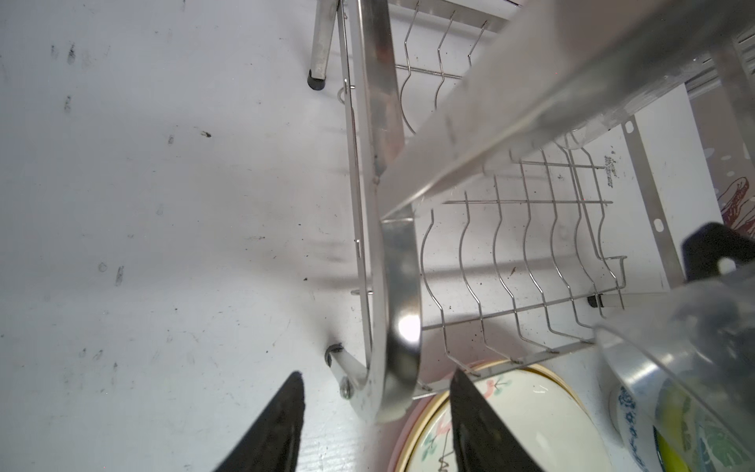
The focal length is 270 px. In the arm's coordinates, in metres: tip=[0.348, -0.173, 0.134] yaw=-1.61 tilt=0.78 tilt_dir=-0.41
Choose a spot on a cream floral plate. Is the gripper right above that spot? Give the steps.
Cream floral plate: at (554, 430)
Going straight down, the gripper lands at: (373, 383)
Error right in the image ≈ 0.193 m
Error up in the image ≈ -0.070 m
Image right, in the arm's axes = (cos(yaw), sin(yaw)) = (cos(-1.61), sin(-1.61)) = (-0.039, -0.999)
Image up, in the arm's axes = (-sin(yaw), cos(yaw)) = (0.999, -0.039)
Move = error right * image right + error up * image up = 0.193 * (-0.039, -0.999) + (-0.070) * (0.999, -0.039) = (-0.077, -0.190) m
Target = tip + move = (0.348, -0.173) + (-0.077, -0.190) = (0.271, -0.363) m
Length of the move = sqrt((-0.077)^2 + (-0.190)^2) = 0.205 m
Lined up (within 0.02 m)? 0.205 >= 0.02, so no
